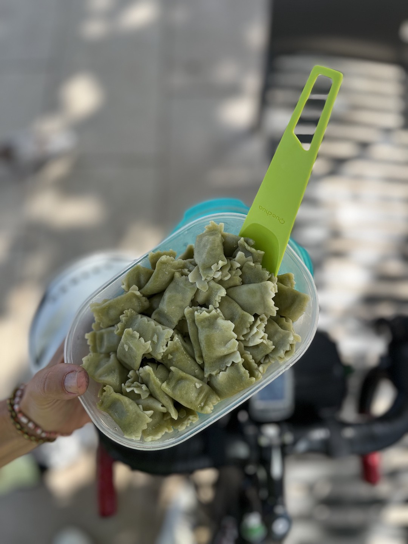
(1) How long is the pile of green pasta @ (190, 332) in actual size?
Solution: 159 millimeters
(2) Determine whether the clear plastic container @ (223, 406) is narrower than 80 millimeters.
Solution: no
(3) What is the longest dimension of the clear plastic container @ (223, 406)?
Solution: 187 millimeters
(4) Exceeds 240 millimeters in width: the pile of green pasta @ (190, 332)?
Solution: no
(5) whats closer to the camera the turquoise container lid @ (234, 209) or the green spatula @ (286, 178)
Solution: the green spatula
